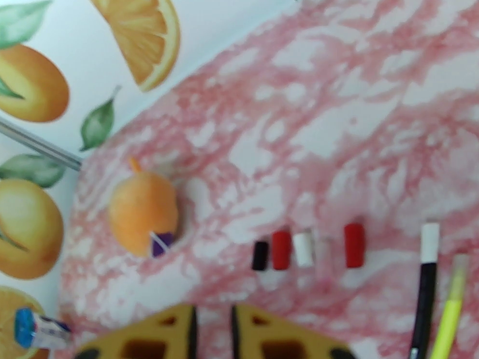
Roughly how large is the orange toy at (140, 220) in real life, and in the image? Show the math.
Physical span ≈ 10.6 cm
Edge pixels: (126, 249), (164, 177)
Apparent span = √((164 − 126)² + (249 − 177)²) = 81 px
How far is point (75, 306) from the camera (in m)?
0.57
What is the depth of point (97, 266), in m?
0.57
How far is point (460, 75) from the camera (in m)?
0.23
